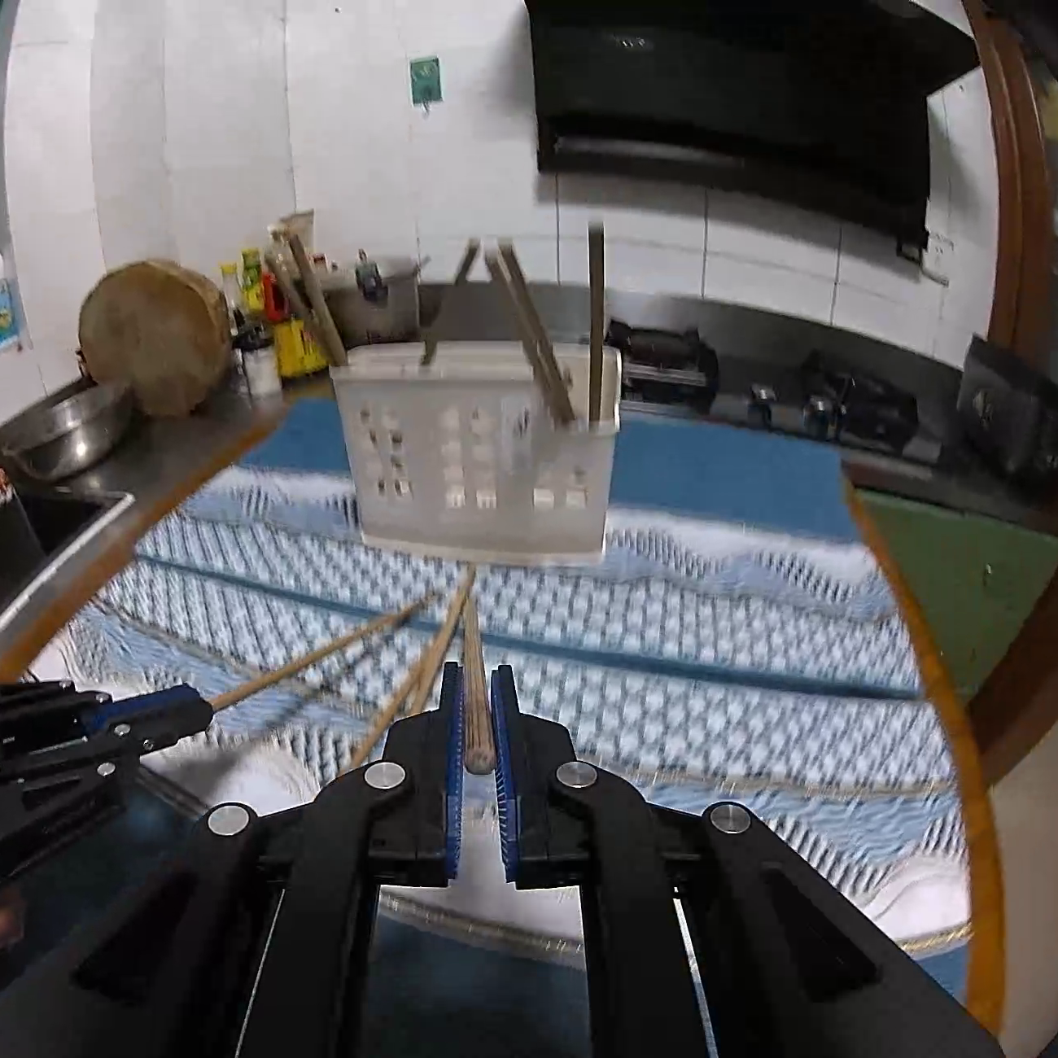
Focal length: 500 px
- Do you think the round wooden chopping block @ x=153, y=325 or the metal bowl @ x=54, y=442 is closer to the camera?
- The metal bowl sits closer.
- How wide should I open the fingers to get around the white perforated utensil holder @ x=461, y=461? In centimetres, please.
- It measures about 18.4cm.
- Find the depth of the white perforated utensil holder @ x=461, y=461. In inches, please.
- About 13.0in from the camera.
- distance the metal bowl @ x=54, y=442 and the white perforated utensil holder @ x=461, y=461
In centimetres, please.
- roughly 69.0cm
